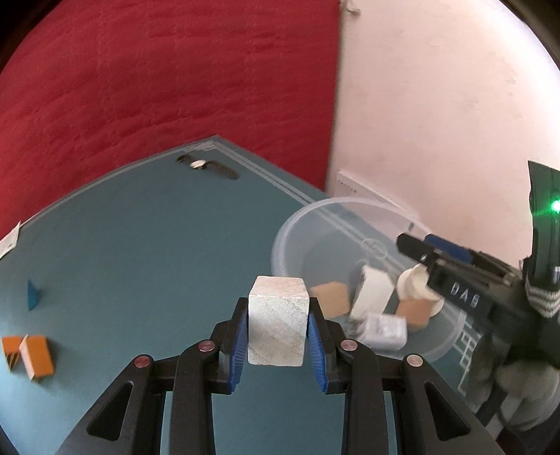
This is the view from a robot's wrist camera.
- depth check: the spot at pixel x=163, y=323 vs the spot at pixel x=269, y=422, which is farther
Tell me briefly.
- The spot at pixel x=163, y=323 is deeper.
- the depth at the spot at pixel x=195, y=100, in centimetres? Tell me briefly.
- The spot at pixel x=195, y=100 sits about 48.9 cm away.
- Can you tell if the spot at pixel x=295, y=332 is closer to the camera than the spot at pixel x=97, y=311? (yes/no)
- yes
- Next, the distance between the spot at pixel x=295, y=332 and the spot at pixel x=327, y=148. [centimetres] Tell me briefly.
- About 90.6 cm.
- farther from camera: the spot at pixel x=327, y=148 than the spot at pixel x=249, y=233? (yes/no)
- yes
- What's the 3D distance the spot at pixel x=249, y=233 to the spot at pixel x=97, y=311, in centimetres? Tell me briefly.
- Looks like 21.1 cm.
